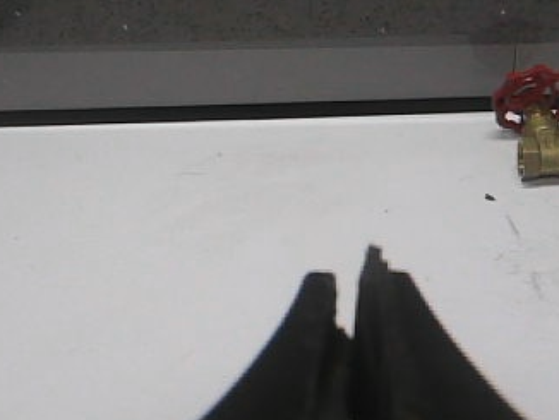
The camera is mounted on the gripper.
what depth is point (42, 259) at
That's 17.7 in.
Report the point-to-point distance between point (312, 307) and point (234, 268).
approx 12.5 in
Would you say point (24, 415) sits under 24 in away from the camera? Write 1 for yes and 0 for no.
1
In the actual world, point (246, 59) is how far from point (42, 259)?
It's about 7.6 in.
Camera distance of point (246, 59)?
I'd say 22.1 in.
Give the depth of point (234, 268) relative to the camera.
It's roughly 17.0 in from the lens.
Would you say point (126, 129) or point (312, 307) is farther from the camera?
It would be point (126, 129).
